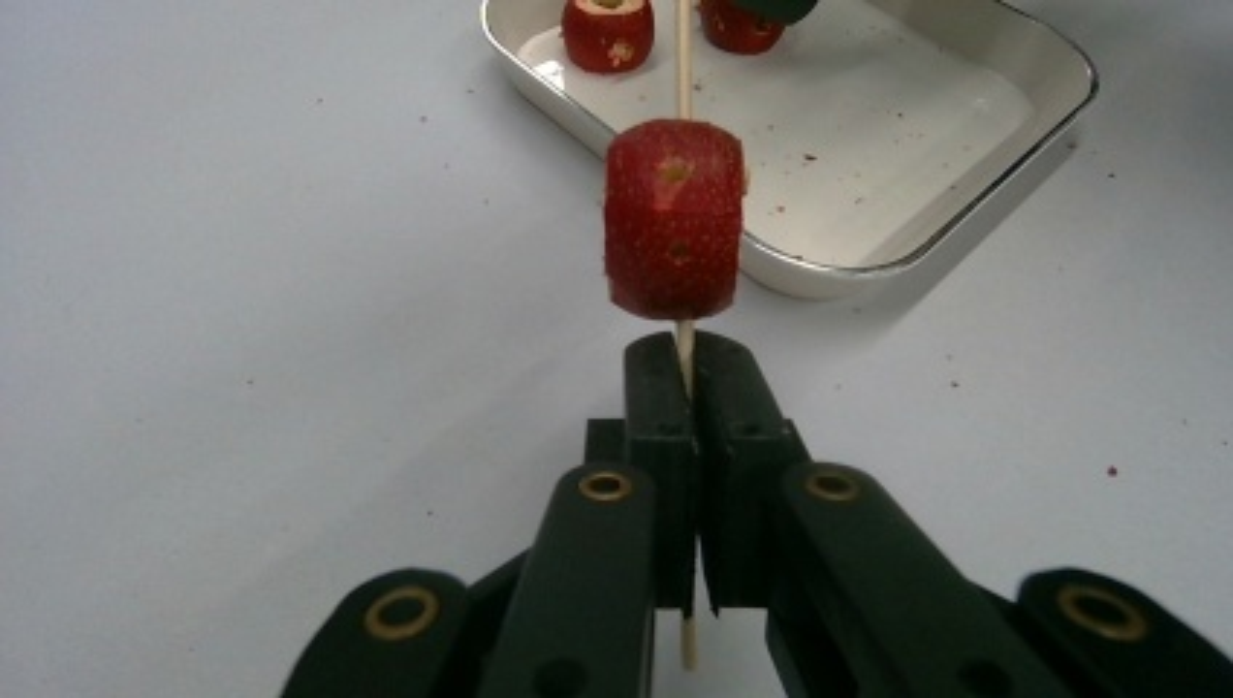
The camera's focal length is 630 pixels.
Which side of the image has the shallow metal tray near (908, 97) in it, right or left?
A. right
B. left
A. right
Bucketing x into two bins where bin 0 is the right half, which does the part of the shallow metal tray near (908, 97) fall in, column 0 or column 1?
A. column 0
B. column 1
A. column 0
